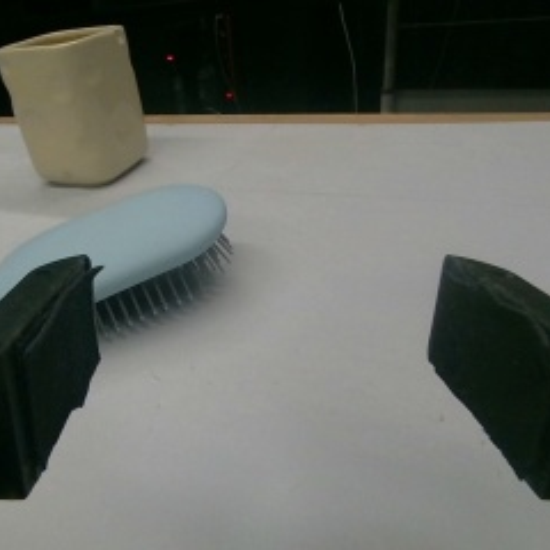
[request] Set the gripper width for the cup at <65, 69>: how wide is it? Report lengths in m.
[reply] 0.095 metres
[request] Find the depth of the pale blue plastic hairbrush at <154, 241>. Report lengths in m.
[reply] 0.221 metres
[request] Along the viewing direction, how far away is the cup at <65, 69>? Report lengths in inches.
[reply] 13.6 inches
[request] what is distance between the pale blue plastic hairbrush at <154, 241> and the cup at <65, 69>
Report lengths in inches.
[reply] 7.7 inches
